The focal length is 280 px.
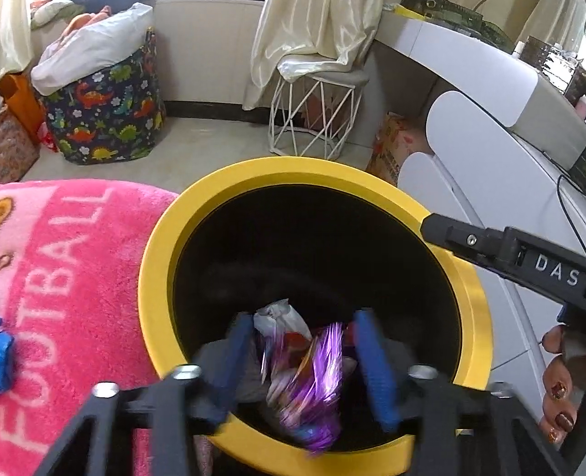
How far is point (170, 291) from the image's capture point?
158mm

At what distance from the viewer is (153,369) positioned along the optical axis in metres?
0.158

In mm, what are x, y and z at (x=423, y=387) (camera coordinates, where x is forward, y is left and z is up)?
(68, -38, -44)

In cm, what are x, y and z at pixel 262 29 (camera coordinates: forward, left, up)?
(85.9, 12.5, 80.9)

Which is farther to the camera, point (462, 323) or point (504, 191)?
point (504, 191)

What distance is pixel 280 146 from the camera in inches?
48.26

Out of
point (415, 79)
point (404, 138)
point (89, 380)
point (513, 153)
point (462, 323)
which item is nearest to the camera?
point (89, 380)

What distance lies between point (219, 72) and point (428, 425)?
141.0 cm

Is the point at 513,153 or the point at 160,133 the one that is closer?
the point at 513,153

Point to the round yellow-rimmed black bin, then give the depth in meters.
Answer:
(475, 281), 0.212 meters

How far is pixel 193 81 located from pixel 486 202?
1.303 m

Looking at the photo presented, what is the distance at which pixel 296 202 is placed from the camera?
280 mm

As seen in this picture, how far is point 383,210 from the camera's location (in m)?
0.279

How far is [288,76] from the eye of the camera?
914 millimetres

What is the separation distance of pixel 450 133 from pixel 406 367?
0.646 metres

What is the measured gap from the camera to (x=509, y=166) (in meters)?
0.385

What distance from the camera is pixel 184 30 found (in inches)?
36.74

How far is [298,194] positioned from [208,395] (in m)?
0.225
